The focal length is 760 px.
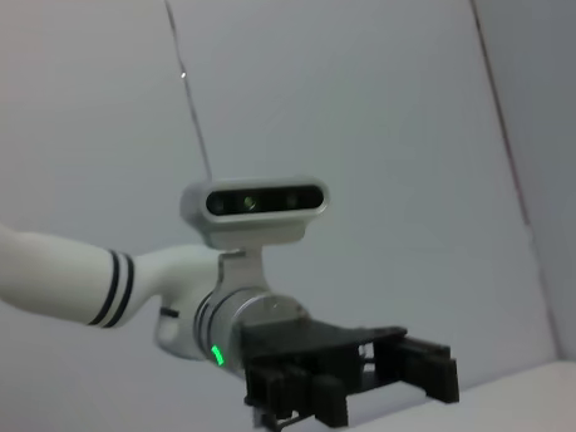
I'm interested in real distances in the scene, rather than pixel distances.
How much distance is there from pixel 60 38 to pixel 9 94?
8.7 centimetres

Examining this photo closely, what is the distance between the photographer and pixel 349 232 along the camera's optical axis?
3.162 feet

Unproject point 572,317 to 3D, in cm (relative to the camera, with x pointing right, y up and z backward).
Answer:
(36.3, -12.9, -97.0)

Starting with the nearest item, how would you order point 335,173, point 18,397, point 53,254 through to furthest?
point 53,254 → point 18,397 → point 335,173

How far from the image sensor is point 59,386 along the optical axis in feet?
2.87

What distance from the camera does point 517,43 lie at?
941mm

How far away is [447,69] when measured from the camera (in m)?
1.00

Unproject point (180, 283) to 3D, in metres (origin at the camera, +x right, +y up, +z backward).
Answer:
(-0.080, -0.050, -0.566)

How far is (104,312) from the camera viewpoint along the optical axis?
21.13 inches

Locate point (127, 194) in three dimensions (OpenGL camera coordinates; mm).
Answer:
(-189, 26, -897)

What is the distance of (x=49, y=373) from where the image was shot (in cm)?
87.2

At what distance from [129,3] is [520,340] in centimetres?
65.7

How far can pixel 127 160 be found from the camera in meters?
0.90

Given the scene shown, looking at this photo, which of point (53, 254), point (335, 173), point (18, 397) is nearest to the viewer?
point (53, 254)

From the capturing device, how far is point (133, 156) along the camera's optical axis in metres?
0.90

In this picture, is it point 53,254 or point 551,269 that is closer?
point 53,254

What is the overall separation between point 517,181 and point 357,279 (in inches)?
10.18

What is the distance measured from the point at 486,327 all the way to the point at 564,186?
0.21 metres

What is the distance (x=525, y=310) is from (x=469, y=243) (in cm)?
11.9

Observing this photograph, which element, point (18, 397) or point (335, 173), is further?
point (335, 173)

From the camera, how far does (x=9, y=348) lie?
2.831 feet

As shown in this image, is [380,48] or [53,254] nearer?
[53,254]

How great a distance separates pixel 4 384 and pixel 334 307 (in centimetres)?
39.1
